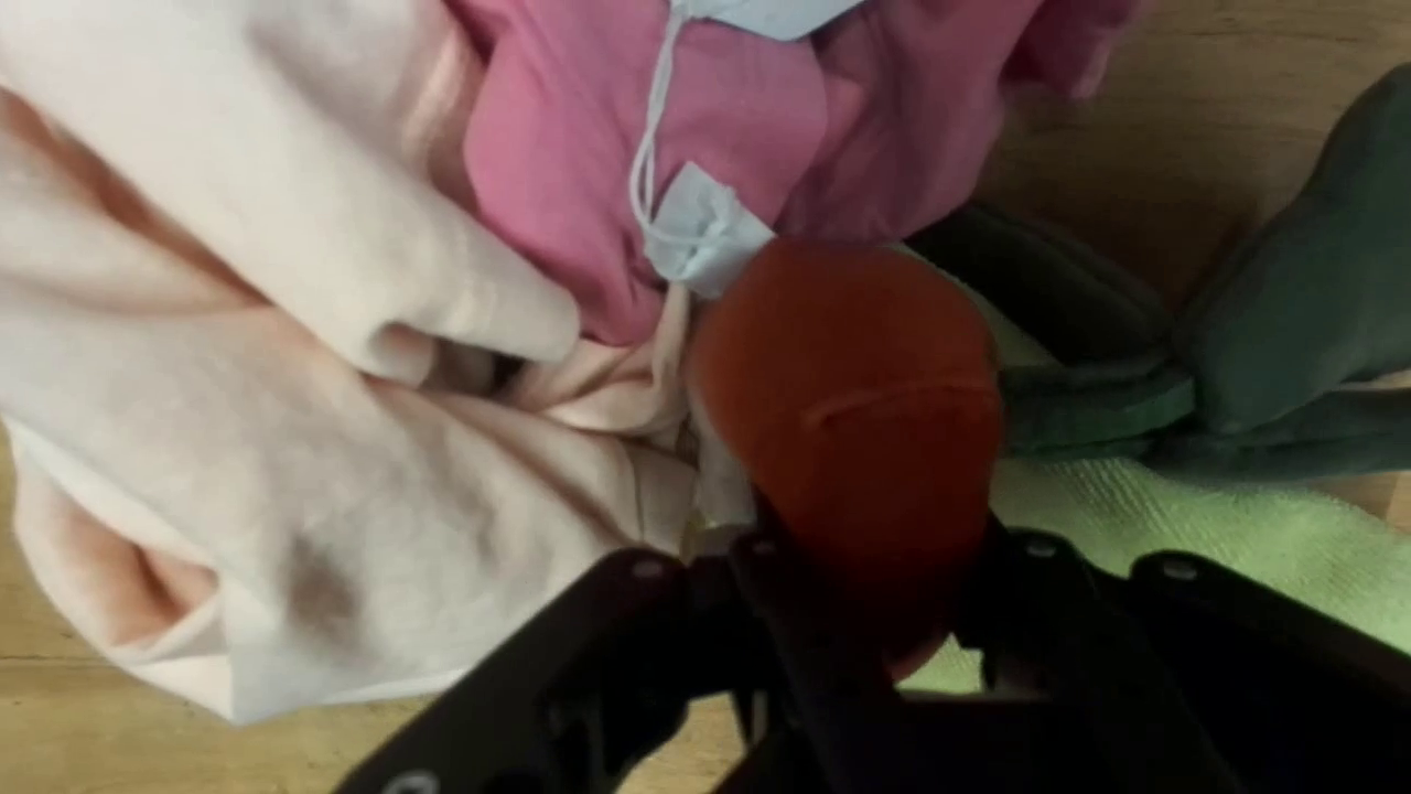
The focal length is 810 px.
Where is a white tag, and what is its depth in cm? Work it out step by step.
Position in the image: (702, 213)
Opposite edges: (661, 275), (734, 195)
Size in pixels = √((734 − 661)² + (275 − 195)²) = 108 px
Real size ≈ 1.9 cm
Depth = focal length × real size / size in pixels = 810 × 1.9 / 108 = 14.2 cm
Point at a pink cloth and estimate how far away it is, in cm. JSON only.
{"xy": [879, 81], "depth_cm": 15.9}
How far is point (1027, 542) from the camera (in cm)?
12.9
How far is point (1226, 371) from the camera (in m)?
0.147
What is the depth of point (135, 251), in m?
0.113
